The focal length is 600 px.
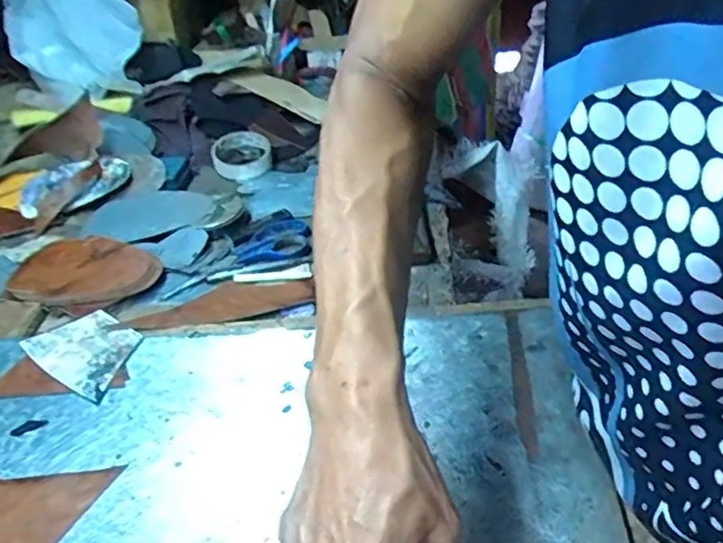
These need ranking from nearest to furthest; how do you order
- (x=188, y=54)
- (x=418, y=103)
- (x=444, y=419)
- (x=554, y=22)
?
(x=554, y=22), (x=418, y=103), (x=444, y=419), (x=188, y=54)

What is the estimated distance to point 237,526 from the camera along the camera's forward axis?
1.345 feet

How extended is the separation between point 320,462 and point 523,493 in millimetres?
158

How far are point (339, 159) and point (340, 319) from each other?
104mm

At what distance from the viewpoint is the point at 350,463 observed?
0.293 meters

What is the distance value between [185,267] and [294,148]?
31.8 cm

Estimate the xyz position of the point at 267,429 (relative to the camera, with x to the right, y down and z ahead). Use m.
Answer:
(-0.072, 0.120, 0.469)

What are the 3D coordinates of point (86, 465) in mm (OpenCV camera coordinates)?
(-206, 145, 466)

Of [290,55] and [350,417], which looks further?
[290,55]

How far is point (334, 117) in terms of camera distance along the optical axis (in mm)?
382

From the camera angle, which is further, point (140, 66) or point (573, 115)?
point (140, 66)

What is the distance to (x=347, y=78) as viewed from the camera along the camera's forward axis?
38.1 centimetres

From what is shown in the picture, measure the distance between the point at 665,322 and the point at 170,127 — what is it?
2.867 feet

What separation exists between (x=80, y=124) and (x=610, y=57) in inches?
36.06

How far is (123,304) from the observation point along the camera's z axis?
64.0cm

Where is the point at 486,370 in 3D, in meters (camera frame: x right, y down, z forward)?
(0.098, 0.077, 0.473)

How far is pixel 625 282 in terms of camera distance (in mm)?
237

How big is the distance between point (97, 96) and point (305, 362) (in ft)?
2.576

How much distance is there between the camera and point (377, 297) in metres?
0.325

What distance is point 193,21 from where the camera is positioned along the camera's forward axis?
1.254 metres

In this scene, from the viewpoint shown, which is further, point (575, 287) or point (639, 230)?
point (575, 287)

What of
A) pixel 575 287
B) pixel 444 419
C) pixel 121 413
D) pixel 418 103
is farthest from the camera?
pixel 121 413

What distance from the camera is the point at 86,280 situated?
25.99 inches
